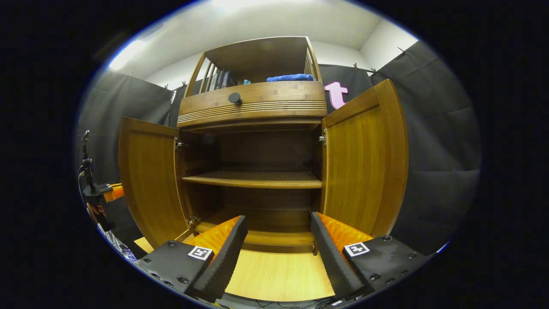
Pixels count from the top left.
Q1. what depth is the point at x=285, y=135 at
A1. 81.1 centimeters

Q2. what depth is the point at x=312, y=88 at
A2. 39.5 centimeters

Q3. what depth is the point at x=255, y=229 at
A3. 57.6 centimeters

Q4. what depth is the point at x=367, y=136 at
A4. 18.4 centimeters

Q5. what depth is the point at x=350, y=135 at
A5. 24.5 centimeters

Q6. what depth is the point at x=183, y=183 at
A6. 50.8 centimeters

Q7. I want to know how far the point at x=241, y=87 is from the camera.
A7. 42.6 centimeters

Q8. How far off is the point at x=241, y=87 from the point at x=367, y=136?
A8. 44.0 centimeters

